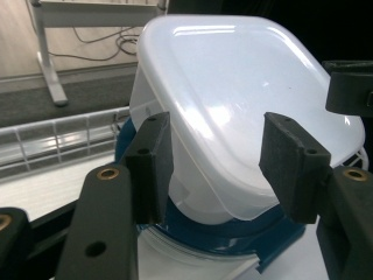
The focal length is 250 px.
Q1. At what distance from the camera does point x=10, y=108 appear (m)? Return JSON.
A1. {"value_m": 1.33}

Q2. How far into the scene is point x=63, y=92, counting from the camera (m)? Return JSON.
A2. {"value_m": 1.45}

Q3. Depth of point x=27, y=75 from the viewer (m)? Return JSON.
A3. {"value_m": 1.52}

Q4. What's the depth of point x=41, y=187 in this frame (m)? Return JSON.
A4. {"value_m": 0.22}

Q5. depth from camera for point x=170, y=264
I need it in m. Return JSON.
A5. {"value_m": 0.20}

Q6. Which is farther out, point x=316, y=266 or point x=57, y=14? Return JSON.
A6. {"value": "point x=57, y=14"}

Q7. What's the length of the vector from point x=63, y=92 to point x=41, y=187 (m)? Return JSON.
A7. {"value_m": 1.39}

